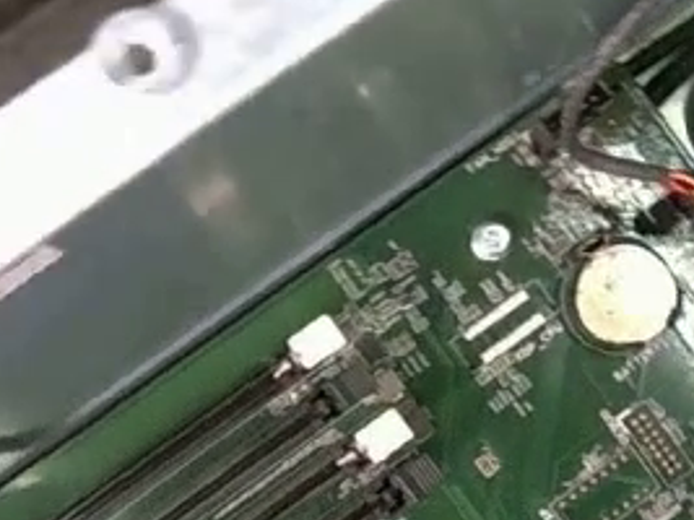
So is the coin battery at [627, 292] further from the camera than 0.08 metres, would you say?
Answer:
yes
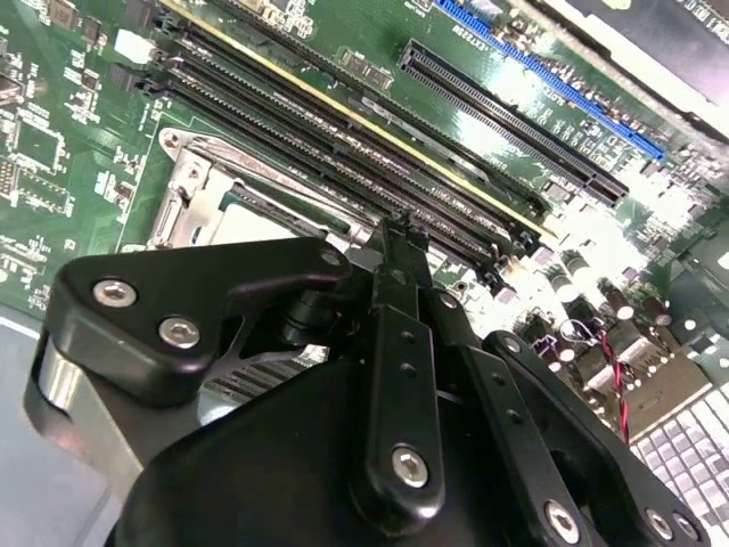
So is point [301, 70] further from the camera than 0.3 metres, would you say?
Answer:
no
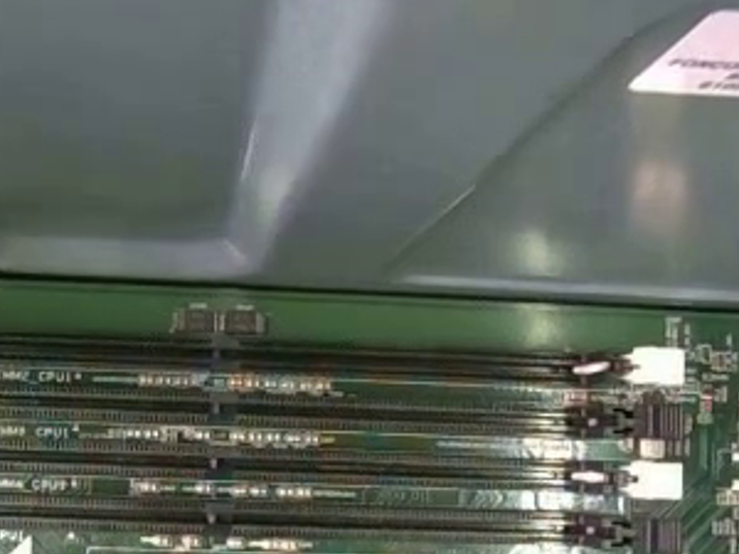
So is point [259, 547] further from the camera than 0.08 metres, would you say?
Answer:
yes
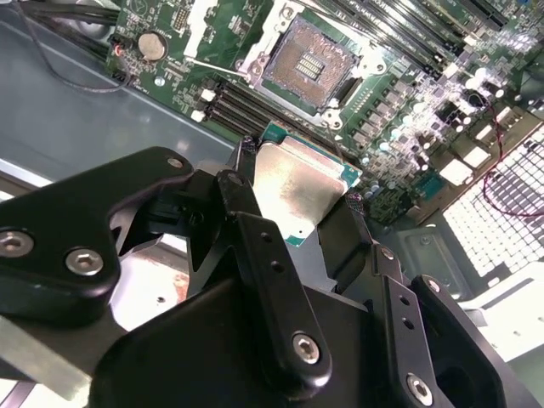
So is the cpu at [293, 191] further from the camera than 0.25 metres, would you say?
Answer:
no
